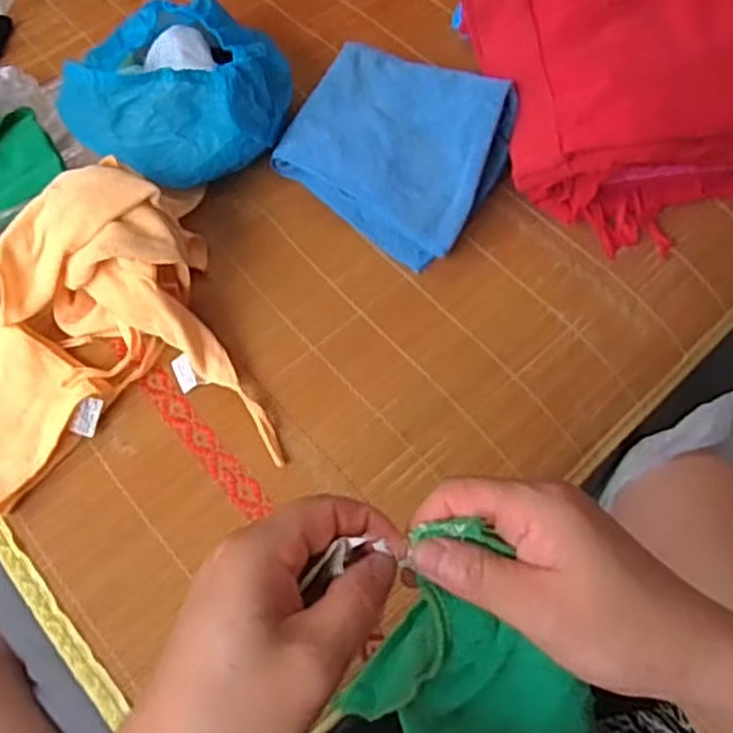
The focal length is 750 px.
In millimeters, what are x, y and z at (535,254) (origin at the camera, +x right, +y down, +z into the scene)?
(143, -97, 651)

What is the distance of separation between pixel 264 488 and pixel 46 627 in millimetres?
169

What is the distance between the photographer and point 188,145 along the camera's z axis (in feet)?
1.919

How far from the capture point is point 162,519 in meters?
0.533

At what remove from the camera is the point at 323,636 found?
26.9 cm

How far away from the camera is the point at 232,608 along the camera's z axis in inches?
10.36

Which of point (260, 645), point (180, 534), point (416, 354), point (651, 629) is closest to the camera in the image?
point (260, 645)

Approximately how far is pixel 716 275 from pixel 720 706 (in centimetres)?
46.7

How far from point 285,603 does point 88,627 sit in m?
0.294

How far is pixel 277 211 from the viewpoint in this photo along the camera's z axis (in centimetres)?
64.4

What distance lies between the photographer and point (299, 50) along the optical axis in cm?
74.7

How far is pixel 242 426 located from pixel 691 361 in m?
0.376

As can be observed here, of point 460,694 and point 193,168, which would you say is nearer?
point 460,694

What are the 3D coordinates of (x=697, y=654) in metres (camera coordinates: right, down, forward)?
(0.117, 0.101, 0.292)

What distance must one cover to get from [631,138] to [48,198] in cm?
43.9

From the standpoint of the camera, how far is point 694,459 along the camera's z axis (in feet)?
1.921

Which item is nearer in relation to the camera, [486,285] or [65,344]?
[65,344]

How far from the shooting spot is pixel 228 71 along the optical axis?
58.4 cm

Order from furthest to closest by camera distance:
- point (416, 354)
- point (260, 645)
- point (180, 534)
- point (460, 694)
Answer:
1. point (416, 354)
2. point (180, 534)
3. point (460, 694)
4. point (260, 645)

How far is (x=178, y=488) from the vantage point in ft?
1.779

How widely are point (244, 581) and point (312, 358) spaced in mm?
330

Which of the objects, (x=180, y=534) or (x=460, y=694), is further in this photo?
(x=180, y=534)

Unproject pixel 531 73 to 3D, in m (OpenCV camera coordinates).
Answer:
(0.135, -0.241, 0.611)
